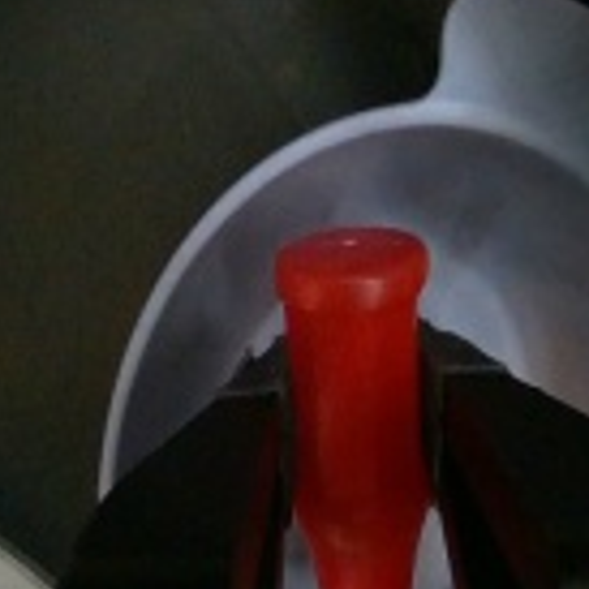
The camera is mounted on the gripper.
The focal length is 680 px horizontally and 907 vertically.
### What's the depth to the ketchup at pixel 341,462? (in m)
about 0.117 m

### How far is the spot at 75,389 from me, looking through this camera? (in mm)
about 178 mm

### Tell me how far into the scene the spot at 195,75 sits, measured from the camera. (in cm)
about 16.9 cm

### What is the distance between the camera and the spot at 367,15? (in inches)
about 6.6 in

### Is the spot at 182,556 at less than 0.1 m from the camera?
yes

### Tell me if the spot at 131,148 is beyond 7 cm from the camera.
yes

